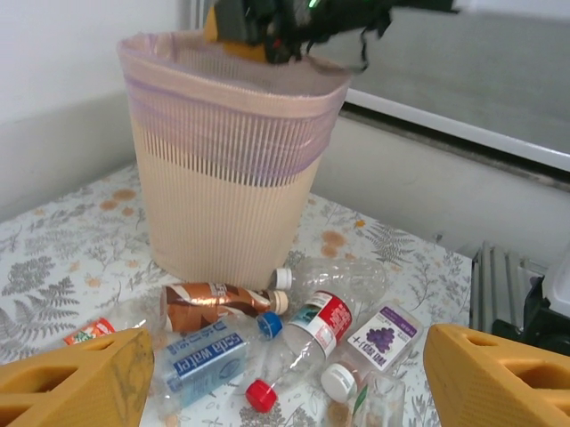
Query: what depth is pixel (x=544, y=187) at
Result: 27 inches
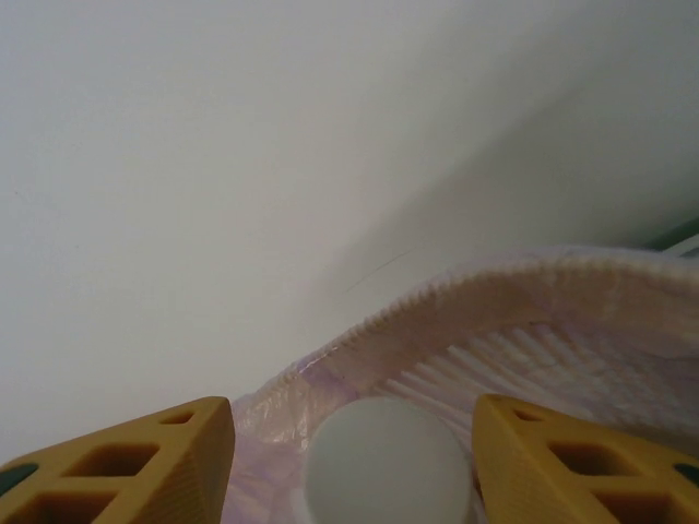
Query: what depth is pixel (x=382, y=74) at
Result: 10 inches
